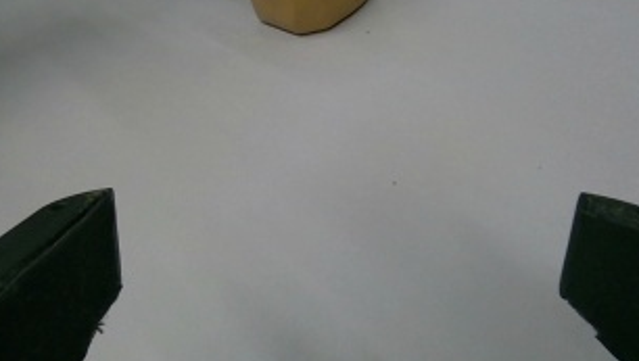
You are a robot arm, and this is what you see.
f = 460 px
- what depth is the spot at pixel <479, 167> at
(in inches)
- approx. 7.9 inches
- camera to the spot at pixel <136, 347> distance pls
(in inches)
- approx. 6.6 inches
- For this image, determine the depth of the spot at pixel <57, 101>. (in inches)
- approx. 11.4 inches
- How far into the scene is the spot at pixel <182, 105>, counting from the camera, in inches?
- approx. 10.4 inches
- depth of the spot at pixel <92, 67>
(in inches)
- approx. 12.3 inches
